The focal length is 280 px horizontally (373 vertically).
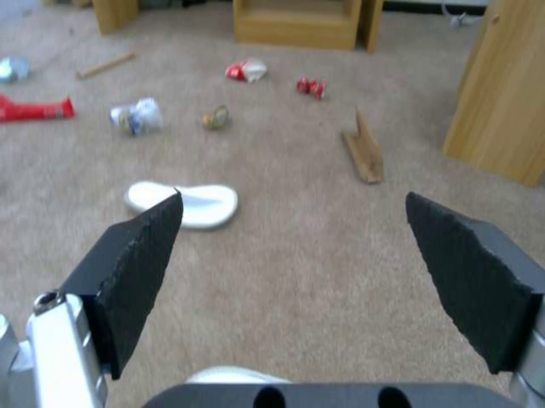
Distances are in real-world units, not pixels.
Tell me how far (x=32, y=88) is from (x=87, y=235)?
2.419 feet

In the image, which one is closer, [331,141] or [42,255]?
[42,255]

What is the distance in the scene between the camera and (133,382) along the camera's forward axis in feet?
1.416

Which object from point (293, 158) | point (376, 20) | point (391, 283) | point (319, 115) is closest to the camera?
point (391, 283)

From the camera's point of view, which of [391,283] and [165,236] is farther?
[391,283]

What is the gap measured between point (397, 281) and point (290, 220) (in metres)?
0.249

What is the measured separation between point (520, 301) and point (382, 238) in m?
0.582

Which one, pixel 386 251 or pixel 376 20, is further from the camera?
pixel 376 20

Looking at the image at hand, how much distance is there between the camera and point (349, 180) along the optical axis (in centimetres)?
74.3

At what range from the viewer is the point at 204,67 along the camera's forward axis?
1.171 m

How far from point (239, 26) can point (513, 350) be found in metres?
1.424

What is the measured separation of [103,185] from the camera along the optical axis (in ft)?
2.321

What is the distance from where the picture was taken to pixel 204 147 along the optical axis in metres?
0.822

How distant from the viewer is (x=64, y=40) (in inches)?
51.96

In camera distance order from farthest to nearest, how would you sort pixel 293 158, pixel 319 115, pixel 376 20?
pixel 376 20, pixel 319 115, pixel 293 158

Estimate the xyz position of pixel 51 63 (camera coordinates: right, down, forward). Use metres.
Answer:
(-0.947, -0.449, 1.160)

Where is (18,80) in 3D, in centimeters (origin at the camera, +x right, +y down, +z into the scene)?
(-98.9, -35.8, 105.5)

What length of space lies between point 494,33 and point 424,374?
24.43 inches

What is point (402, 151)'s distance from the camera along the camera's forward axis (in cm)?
82.9

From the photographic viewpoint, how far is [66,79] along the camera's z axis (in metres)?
1.068

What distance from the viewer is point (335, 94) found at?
1.046m

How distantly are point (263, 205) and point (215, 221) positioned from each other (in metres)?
0.122

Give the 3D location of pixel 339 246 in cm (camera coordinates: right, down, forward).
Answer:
(14.6, 7.2, 60.8)
